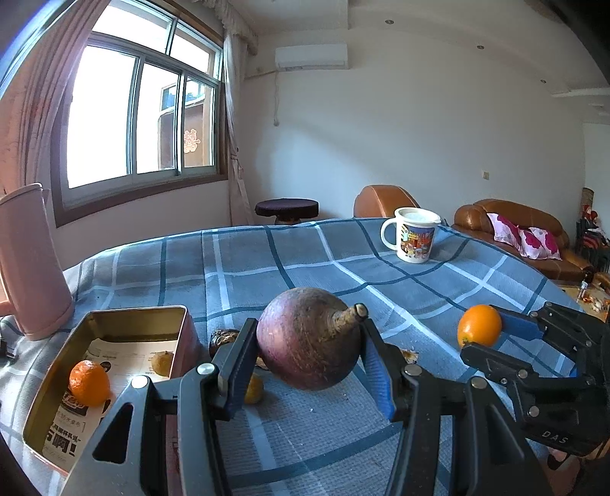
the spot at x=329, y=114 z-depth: 2.149 m
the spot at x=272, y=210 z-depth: 2.081 m
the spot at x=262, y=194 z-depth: 2.612 m
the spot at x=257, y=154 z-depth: 2.431 m
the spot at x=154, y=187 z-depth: 1.240 m
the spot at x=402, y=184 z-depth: 2.330 m
